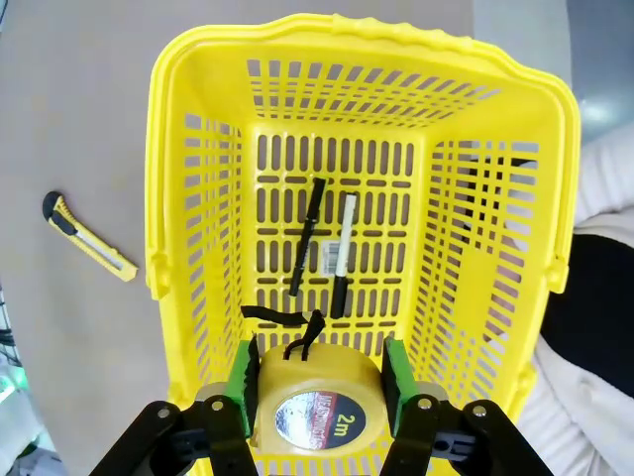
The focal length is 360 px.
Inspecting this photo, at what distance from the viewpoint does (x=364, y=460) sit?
0.951 feet

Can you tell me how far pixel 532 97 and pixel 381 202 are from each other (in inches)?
7.95

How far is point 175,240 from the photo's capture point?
0.608ft

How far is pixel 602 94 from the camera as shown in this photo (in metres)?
1.291

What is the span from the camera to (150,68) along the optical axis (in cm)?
31.5

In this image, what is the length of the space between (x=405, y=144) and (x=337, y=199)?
0.093 m

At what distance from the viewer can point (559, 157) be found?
0.193m

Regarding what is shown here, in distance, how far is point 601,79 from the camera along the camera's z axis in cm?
126.9

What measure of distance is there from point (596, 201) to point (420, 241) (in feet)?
0.657

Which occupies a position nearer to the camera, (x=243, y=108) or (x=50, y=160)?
(x=243, y=108)

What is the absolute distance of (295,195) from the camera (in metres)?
0.358

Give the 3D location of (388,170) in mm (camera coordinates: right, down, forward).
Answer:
(74, -78, 363)

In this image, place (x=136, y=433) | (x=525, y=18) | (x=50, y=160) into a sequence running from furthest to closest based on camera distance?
1. (x=525, y=18)
2. (x=50, y=160)
3. (x=136, y=433)

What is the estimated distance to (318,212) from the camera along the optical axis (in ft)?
1.179

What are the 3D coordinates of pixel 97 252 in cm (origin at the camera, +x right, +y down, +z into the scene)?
(-24.4, 0.8, 34.7)

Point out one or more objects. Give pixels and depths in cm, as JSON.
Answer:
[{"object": "tape measure", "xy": [317, 409], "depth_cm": 11.9}]

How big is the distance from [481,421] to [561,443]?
1.320 ft

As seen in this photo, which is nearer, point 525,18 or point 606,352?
point 606,352
